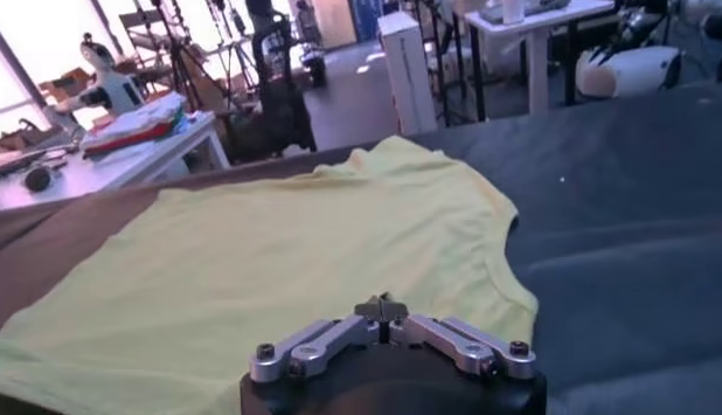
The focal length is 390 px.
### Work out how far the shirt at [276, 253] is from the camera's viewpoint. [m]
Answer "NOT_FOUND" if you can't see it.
roughly 0.457 m

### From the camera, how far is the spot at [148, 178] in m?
roughly 1.034 m

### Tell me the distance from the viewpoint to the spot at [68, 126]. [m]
roughly 2.765 m

